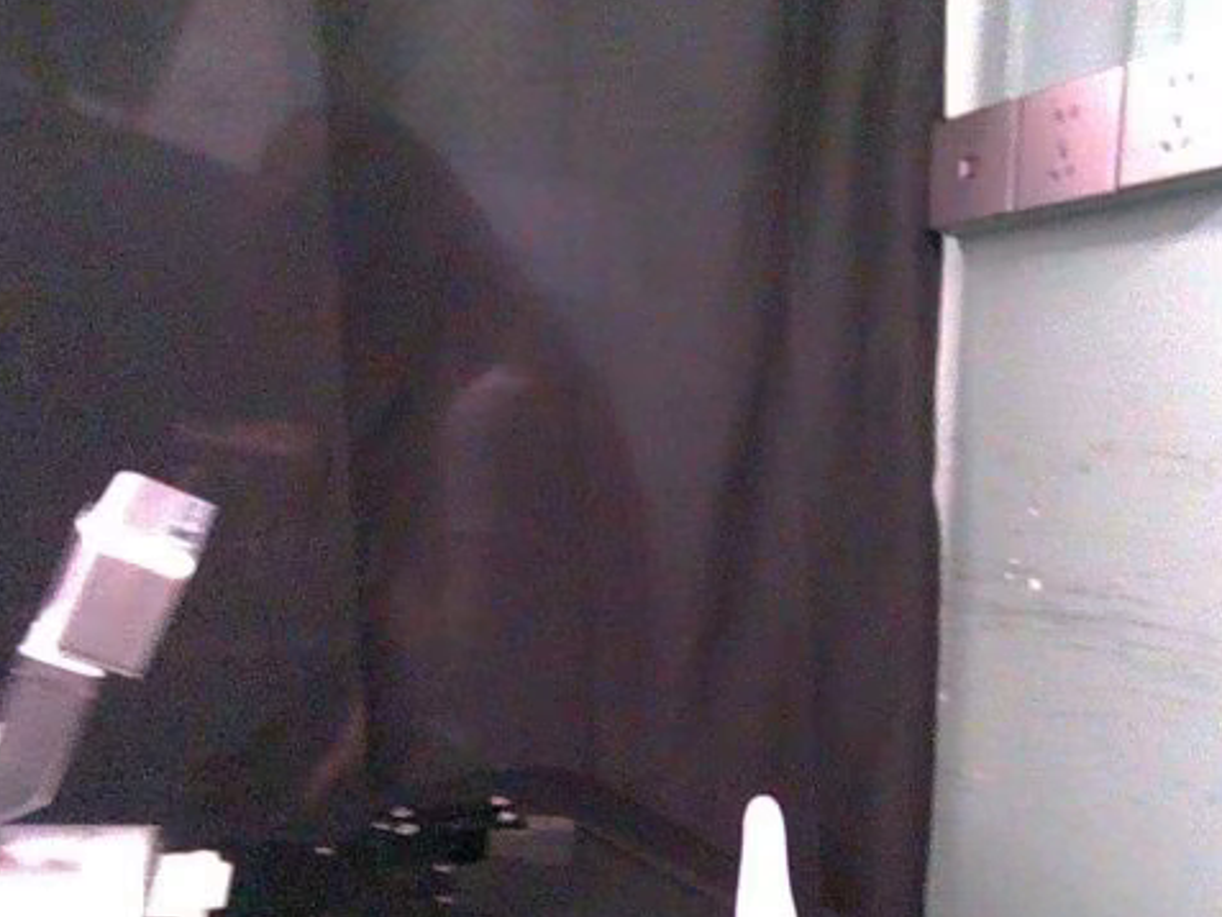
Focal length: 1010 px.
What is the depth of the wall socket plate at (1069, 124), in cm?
73.5
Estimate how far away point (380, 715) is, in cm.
82.7
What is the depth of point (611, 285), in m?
0.828
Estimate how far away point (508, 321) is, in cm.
80.5
